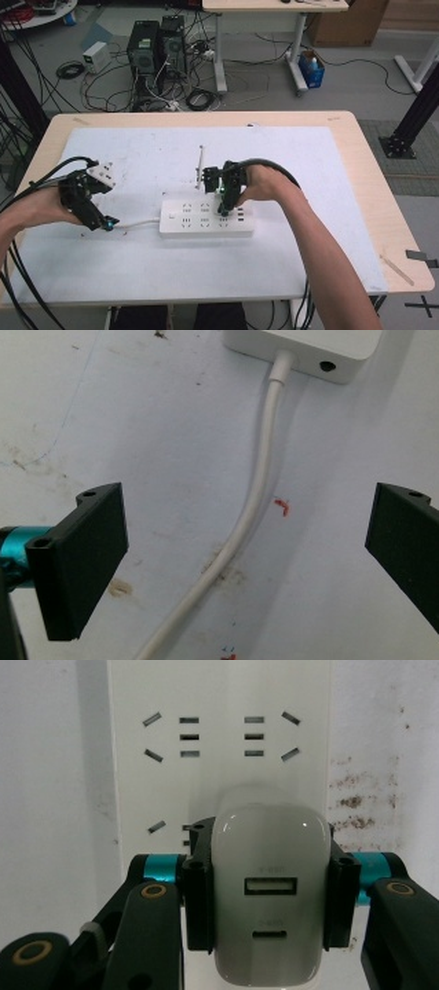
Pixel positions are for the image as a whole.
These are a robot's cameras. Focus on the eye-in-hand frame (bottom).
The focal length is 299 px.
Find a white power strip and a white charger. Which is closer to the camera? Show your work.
White power strip: pixel (217, 742), depth ≈ 11.6 cm
White charger: pixel (273, 901), depth ≈ 7.9 cm
Depths: 7.9 < 11.6
Closer: white charger
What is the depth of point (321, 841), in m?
0.08
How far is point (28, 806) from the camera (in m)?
0.15
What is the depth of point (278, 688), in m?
0.11
